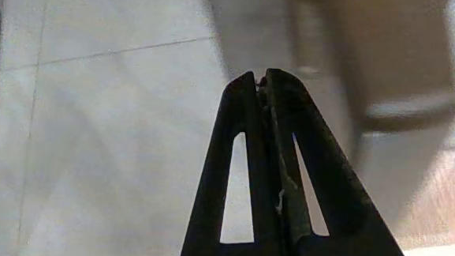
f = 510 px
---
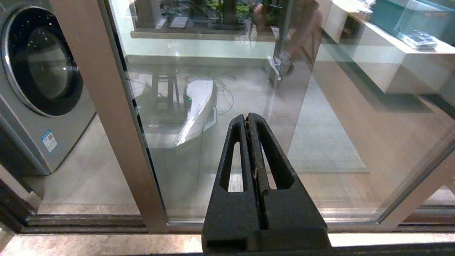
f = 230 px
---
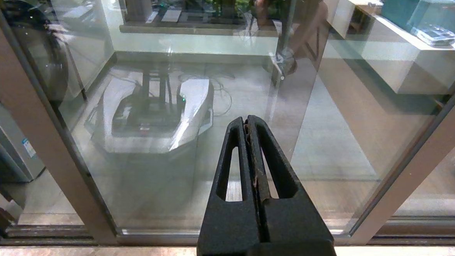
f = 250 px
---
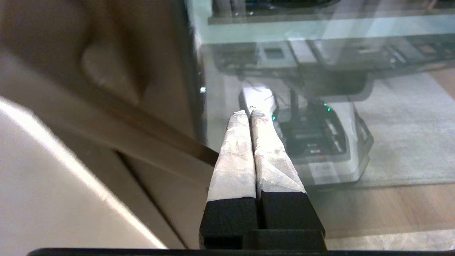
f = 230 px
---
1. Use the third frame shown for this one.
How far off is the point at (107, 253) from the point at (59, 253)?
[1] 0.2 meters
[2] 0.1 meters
1
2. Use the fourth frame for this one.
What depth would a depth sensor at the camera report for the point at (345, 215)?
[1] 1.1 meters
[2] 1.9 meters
1
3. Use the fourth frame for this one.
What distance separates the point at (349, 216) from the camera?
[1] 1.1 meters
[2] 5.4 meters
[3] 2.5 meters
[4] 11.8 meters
1
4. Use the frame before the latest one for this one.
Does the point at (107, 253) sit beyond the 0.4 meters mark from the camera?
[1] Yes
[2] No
1
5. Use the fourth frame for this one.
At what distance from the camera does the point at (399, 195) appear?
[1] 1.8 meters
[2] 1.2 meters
2
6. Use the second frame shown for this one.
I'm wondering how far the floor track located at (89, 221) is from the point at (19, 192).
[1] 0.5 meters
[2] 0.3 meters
2
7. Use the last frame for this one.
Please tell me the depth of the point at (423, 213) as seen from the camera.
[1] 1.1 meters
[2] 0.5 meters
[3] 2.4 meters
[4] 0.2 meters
1
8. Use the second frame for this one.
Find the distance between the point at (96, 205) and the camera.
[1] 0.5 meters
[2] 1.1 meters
2
